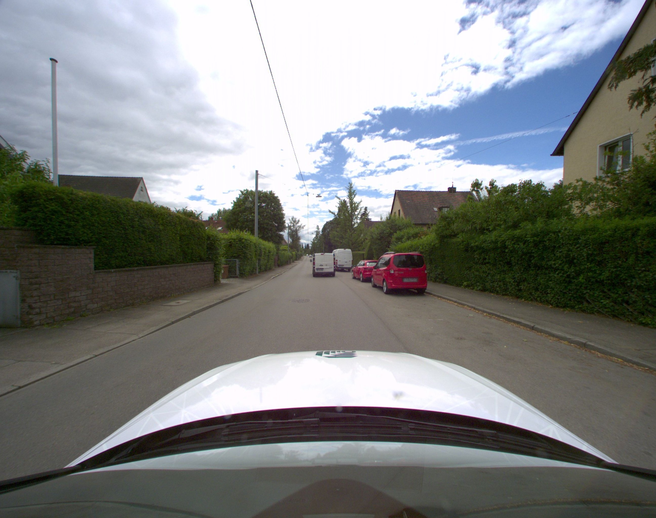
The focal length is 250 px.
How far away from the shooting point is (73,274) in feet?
19.5

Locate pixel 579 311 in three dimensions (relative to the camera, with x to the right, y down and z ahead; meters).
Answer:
(5.90, 1.29, 5.87)

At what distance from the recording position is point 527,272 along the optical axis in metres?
7.37

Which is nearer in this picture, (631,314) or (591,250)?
(631,314)

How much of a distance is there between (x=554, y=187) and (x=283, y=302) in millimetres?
8650

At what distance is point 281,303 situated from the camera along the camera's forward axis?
26.6 ft

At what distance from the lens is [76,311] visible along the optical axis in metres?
6.02

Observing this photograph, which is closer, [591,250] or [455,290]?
[591,250]

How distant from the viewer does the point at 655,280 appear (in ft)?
15.0

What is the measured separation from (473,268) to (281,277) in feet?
46.7

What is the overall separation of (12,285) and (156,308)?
2.74 meters

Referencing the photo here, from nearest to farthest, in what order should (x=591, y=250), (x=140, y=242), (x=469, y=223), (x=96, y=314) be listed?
(x=591, y=250)
(x=96, y=314)
(x=140, y=242)
(x=469, y=223)

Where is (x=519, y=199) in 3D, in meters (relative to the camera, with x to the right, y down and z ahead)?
(5.79, -1.77, 7.62)

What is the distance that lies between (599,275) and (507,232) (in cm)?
256

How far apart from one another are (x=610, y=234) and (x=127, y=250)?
491 inches

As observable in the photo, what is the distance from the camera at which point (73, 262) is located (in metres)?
5.95

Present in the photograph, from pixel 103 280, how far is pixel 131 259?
4.29ft

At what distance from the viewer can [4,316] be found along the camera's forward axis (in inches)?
209

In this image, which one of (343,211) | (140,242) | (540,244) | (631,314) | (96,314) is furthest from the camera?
(343,211)

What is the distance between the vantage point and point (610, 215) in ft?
18.4

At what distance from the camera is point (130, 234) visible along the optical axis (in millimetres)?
7619

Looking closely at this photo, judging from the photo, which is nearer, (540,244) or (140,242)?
(540,244)

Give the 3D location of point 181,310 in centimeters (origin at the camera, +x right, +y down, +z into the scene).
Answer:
(-435, 150, 706)
